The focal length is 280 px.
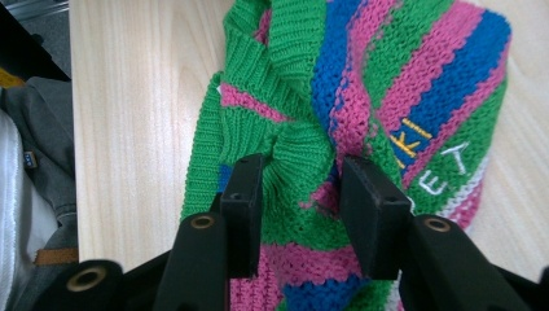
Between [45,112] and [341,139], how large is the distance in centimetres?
30.1

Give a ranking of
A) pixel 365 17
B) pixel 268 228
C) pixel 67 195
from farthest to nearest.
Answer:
pixel 67 195, pixel 365 17, pixel 268 228

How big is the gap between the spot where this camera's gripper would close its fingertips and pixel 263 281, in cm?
4.8

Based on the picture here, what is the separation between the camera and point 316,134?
0.334 feet

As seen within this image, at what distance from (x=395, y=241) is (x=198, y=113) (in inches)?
4.52

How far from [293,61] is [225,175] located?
0.191ft

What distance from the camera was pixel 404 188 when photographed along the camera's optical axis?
0.108 m

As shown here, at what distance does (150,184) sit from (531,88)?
18.9cm

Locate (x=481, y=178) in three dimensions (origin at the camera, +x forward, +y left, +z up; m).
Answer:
(0.103, -0.076, -0.008)

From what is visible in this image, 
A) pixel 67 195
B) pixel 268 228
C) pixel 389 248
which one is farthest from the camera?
pixel 67 195

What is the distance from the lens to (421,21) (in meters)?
0.116

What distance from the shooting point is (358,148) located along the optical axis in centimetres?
8.8

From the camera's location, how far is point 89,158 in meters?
0.149

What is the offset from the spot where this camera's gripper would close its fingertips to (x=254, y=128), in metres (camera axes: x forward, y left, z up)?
(0.012, 0.017, 0.018)

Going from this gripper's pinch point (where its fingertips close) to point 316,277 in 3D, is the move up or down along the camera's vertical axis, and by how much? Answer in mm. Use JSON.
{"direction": "down", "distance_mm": 38}

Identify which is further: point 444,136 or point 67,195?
point 67,195

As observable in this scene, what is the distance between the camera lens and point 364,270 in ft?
0.242

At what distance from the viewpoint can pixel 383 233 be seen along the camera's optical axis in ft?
0.223

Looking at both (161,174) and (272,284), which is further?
(161,174)

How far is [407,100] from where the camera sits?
0.381 ft

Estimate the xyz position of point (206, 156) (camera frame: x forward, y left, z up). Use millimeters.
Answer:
(138, 33, 0)

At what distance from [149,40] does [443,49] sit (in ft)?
0.507

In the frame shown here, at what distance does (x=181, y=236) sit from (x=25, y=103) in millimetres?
320

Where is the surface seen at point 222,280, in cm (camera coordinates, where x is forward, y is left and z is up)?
(5.0, 0.9, -2.2)

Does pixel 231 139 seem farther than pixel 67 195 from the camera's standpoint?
No

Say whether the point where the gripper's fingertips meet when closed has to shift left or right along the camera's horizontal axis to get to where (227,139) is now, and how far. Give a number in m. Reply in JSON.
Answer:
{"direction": "left", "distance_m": 0.029}

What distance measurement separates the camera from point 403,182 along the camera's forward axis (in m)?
0.110
